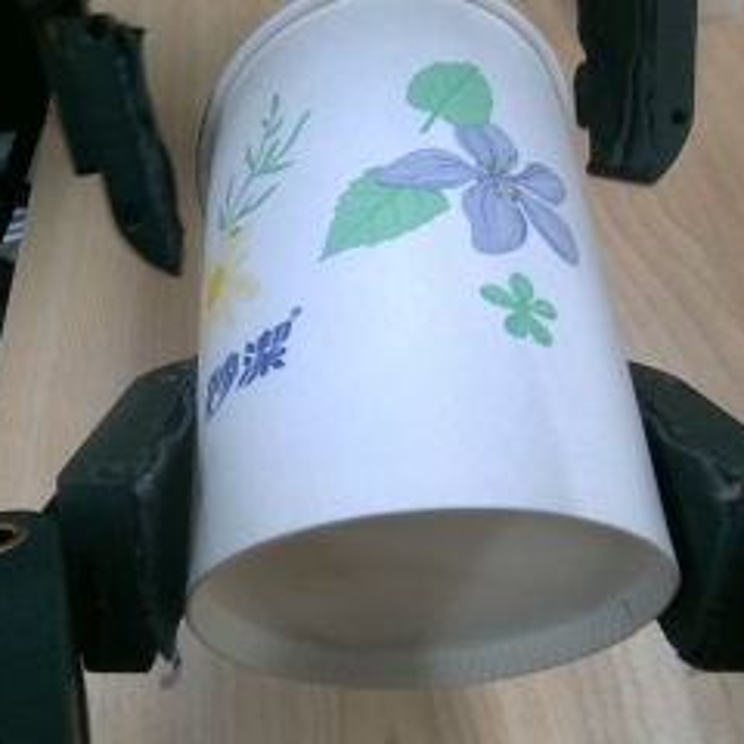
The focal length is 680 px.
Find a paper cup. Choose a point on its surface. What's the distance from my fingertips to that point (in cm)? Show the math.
Where the fingertips would meet: pixel (399, 410), depth ≈ 11.2 cm
Paper cup: pixel (432, 547), depth ≈ 6.1 cm
Forward = object depth − fingertip depth = 6.1 − 11.2 = -5.1 cm
Right of the fingertips ≈ -0.1 cm
Down from the fingertips ≈ 0.9 cm
Straight-line distance = √(forward² + right² + down²) = √((-5.1)² + (-0.1)² + 0.9²) = 5.2 cm
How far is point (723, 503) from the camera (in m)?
0.064
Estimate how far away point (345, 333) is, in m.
0.063
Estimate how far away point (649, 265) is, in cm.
22.7
